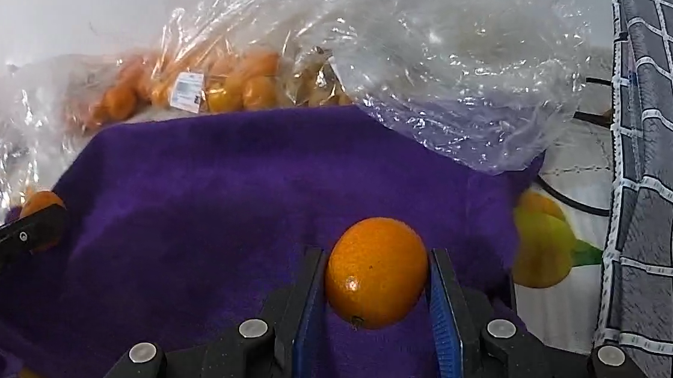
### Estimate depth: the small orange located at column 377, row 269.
Close to 4.1 in.

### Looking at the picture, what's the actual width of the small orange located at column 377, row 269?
Probably around 1.2 in.

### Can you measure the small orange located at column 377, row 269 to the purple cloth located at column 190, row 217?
Around 6.9 in, point to point.

